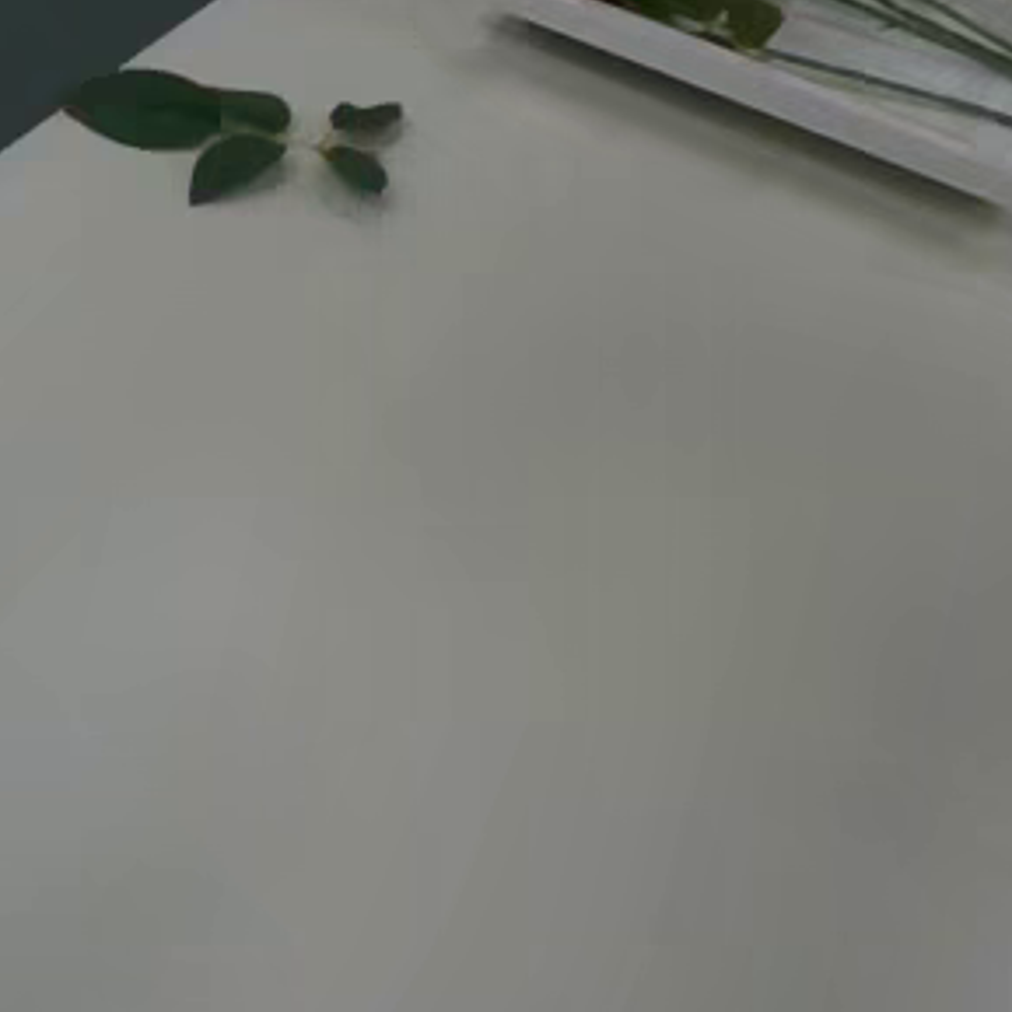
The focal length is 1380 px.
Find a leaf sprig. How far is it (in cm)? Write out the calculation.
Location: (232, 141)
Endpoints: (86, 125), (384, 166)
Span in pixels = √((384 - 86)² + (166 - 125)²) = 301 px
Physical span ≈ 13.5 cm
Distance from the camera = focal length · physical span / span in pixels = 1380 · 13.5 / 301 = 61.9 cm
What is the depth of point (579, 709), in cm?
47.2
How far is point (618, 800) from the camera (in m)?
0.451
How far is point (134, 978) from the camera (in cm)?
37.8
